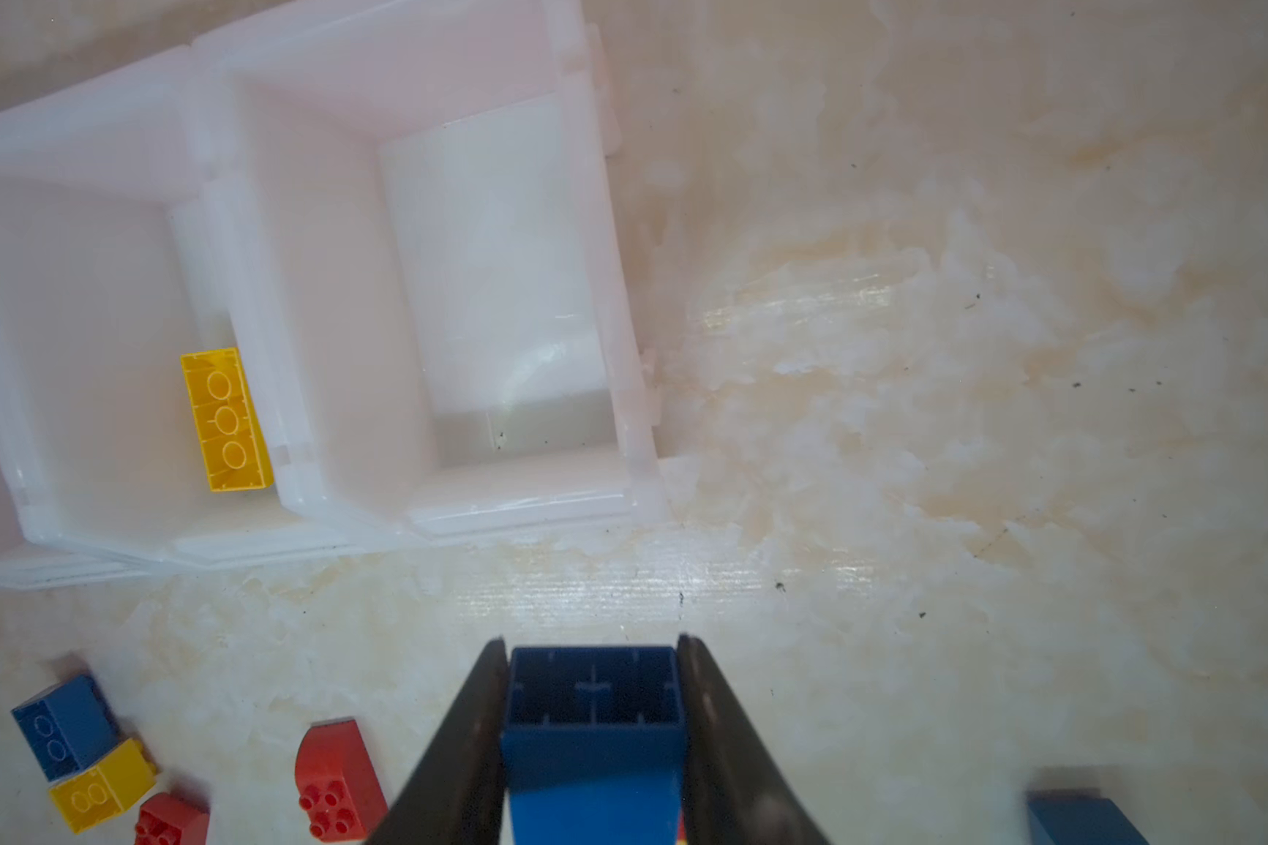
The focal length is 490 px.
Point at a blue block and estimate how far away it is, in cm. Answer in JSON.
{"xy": [596, 727], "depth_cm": 7.2}
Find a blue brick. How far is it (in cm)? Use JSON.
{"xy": [65, 721], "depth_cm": 29.4}
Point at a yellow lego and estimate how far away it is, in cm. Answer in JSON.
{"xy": [226, 419], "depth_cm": 23.6}
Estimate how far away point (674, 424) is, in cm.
22.3
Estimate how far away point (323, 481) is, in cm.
16.5
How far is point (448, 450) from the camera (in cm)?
24.0
